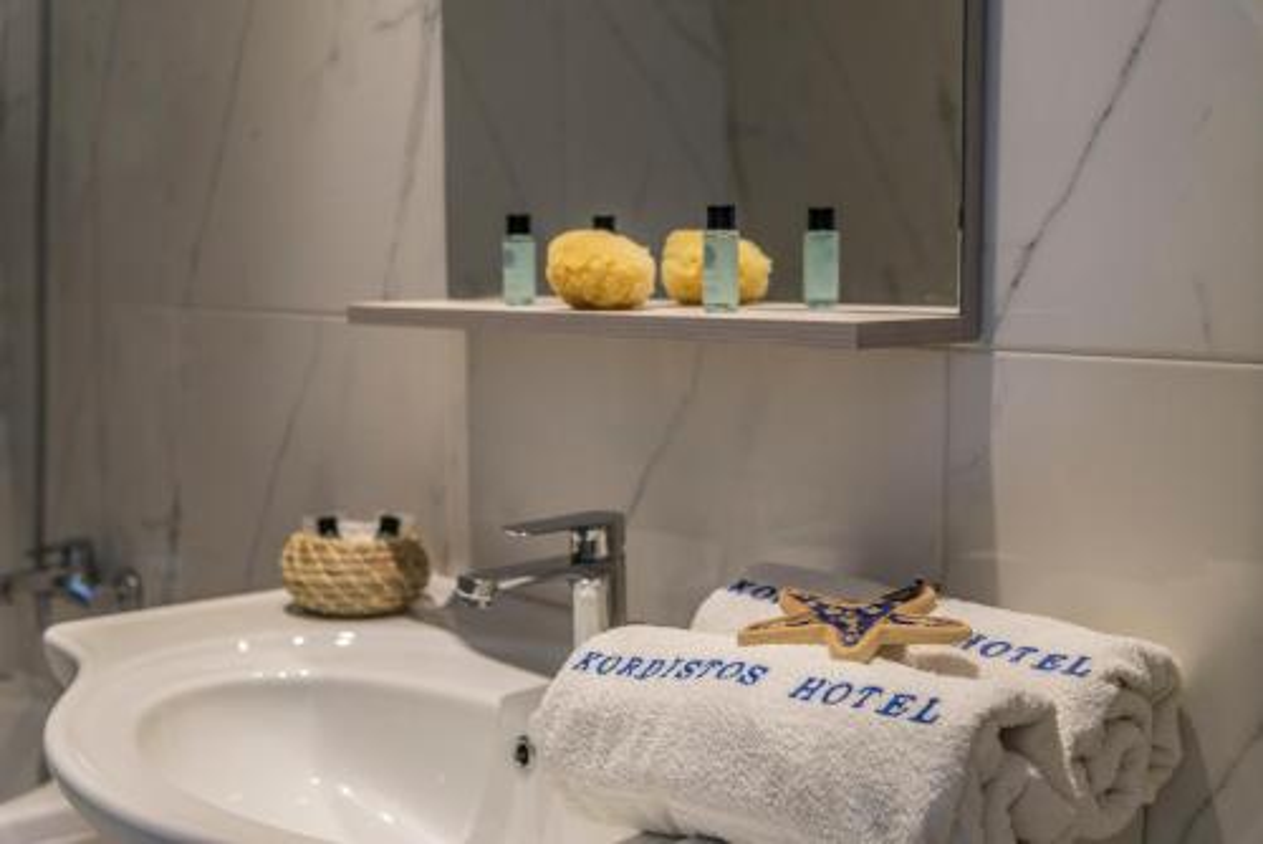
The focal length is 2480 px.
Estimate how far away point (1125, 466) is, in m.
1.67
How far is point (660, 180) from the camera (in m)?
1.96
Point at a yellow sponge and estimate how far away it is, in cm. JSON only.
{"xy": [599, 271], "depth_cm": 188.5}
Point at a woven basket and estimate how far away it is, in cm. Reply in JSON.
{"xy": [354, 574], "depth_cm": 210.9}
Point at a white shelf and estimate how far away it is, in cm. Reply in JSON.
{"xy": [683, 319], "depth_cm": 176.7}
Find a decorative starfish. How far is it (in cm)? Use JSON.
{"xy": [857, 622], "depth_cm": 161.3}
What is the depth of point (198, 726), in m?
1.96
